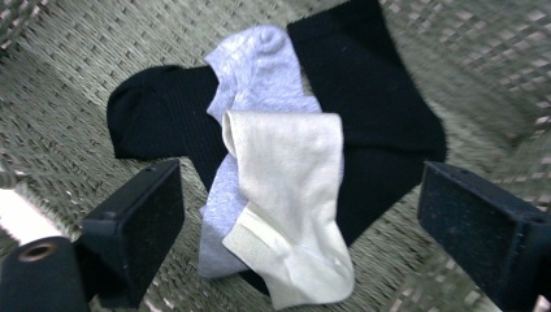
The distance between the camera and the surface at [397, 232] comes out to 20.5 cm.
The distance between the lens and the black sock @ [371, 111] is 20.7 cm.
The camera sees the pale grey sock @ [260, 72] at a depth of 20.7 cm.
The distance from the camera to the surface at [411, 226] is 20.4 cm.
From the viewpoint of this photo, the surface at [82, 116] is 23.2 cm away.
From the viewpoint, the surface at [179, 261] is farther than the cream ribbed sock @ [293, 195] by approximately 2.8 cm.
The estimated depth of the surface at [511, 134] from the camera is 20.3 cm.
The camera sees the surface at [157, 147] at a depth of 21.3 cm.
